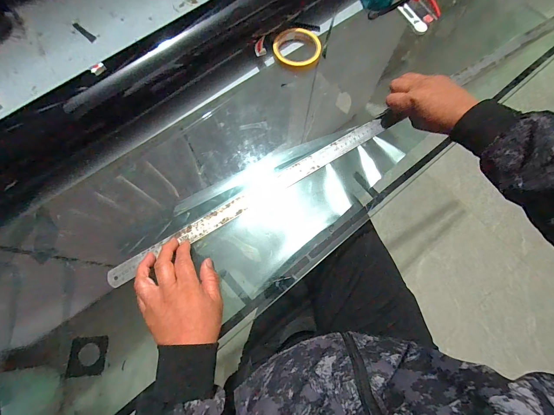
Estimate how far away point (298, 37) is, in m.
0.522
